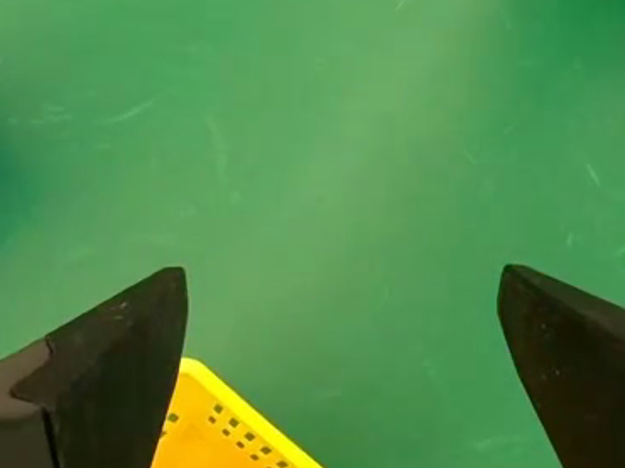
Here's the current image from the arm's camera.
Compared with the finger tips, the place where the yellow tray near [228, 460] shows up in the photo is lower.
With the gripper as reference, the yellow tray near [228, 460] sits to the left.
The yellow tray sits 21 centimeters from the camera.
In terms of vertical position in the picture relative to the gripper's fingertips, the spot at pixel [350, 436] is further down.
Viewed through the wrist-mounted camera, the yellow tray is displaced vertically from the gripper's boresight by 11 centimeters down.
